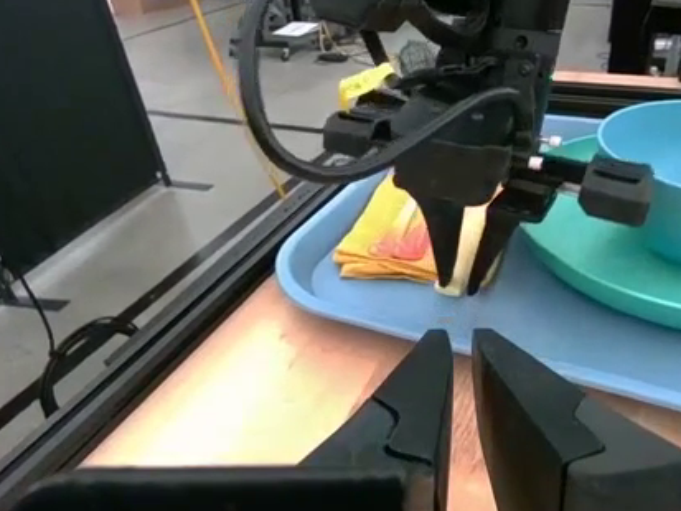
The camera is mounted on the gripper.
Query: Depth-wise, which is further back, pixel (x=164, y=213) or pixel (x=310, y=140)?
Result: pixel (x=310, y=140)
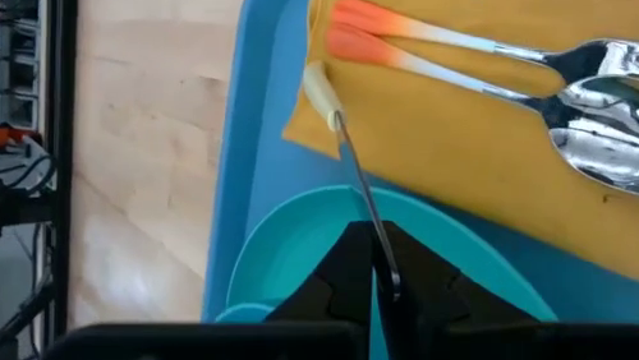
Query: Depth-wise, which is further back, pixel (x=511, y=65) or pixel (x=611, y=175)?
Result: pixel (x=511, y=65)
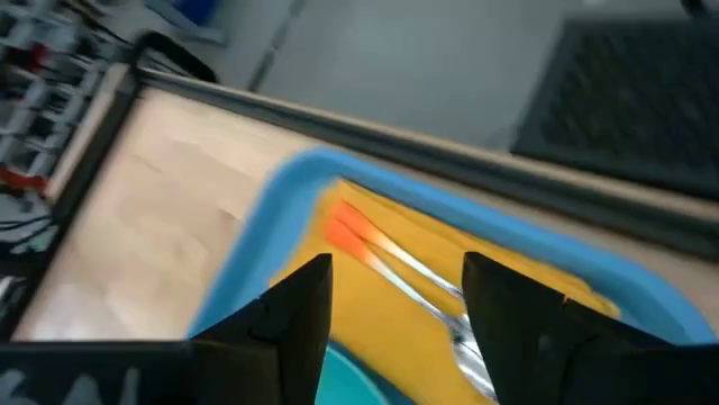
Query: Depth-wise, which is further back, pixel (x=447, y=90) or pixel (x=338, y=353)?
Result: pixel (x=447, y=90)
